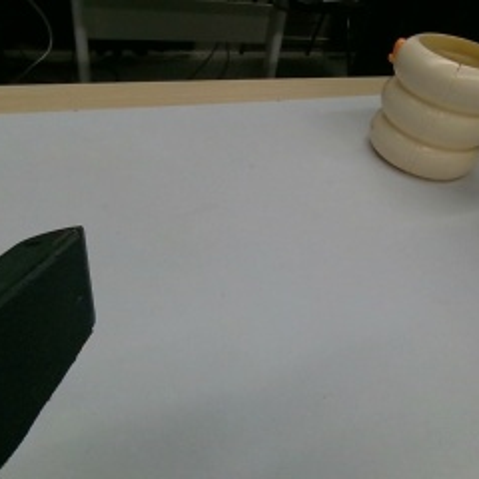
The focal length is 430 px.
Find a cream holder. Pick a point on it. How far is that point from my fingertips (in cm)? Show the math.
Where the fingertips would meet: pixel (306, 264), depth ≈ 11.2 cm
Cream holder: pixel (452, 86), depth ≈ 32.7 cm
Forward = object depth - fingertip depth = 32.7 - 11.2 = 21.5 cm
Right of the fingertips ≈ 13.1 cm
Down from the fingertips ≈ -12.2 cm
Straight-line distance = √(forward² + right² + down²) = √(21.5² + 13.1² + (-12.2)²) = 28.0 cm
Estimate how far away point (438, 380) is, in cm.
23.3
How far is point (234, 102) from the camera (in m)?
0.475
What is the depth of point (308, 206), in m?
0.329
